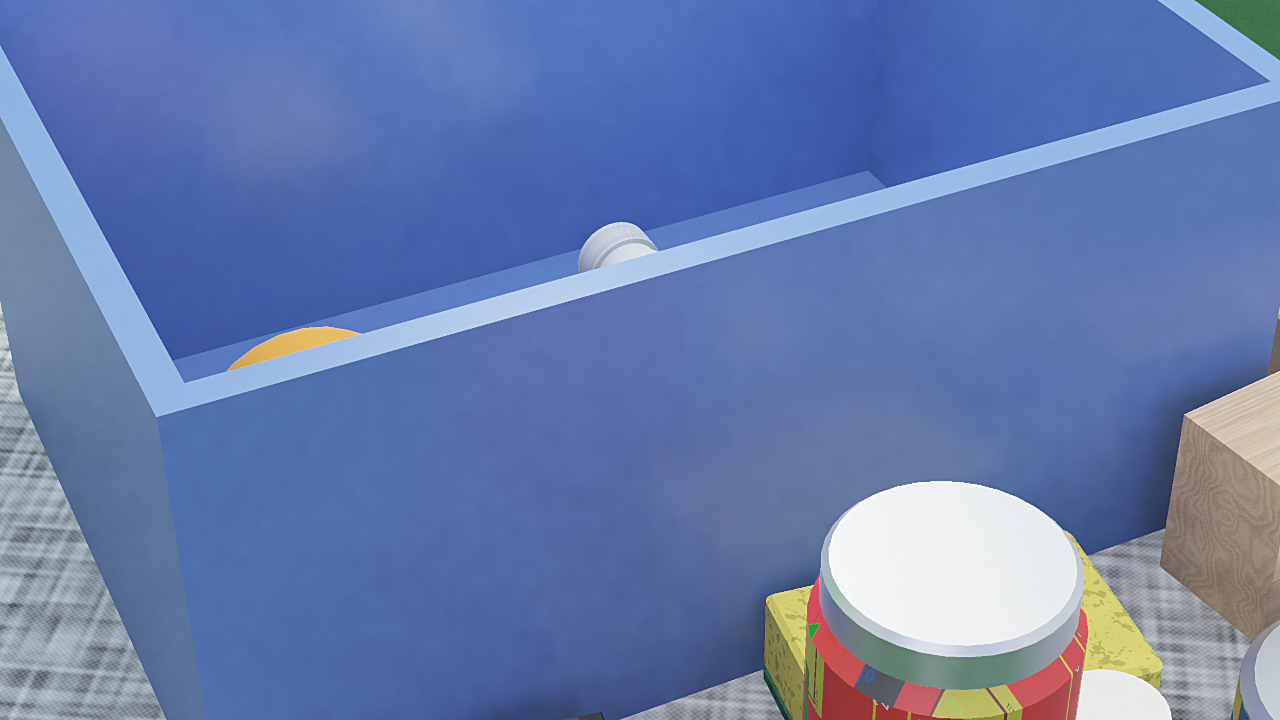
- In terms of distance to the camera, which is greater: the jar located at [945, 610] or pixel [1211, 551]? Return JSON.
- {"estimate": "pixel [1211, 551]"}
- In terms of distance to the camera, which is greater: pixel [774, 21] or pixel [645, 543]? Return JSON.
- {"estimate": "pixel [774, 21]"}
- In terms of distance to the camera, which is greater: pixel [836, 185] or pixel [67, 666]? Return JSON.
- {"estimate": "pixel [836, 185]"}
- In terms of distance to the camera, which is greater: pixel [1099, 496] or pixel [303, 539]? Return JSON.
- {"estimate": "pixel [1099, 496]"}
